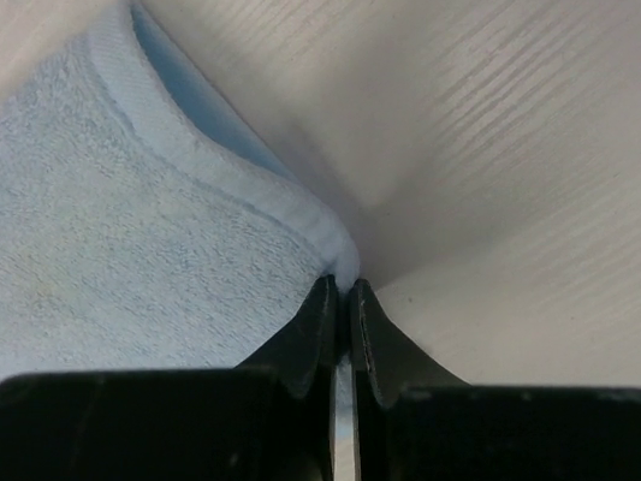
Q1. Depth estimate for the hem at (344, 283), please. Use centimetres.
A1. About 14.1 cm.

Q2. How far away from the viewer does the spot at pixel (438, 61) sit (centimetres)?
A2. About 12.1 cm.

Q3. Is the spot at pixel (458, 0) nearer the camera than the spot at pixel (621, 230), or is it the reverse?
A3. The spot at pixel (458, 0).

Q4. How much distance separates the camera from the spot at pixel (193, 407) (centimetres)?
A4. About 3.3 cm.

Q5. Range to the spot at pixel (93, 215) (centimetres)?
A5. About 14.7 cm.

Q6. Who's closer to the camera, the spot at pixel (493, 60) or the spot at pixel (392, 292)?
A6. The spot at pixel (493, 60).

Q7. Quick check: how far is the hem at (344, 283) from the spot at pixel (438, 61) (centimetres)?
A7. About 6.7 cm.

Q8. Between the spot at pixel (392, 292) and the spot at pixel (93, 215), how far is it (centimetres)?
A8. About 9.8 cm.

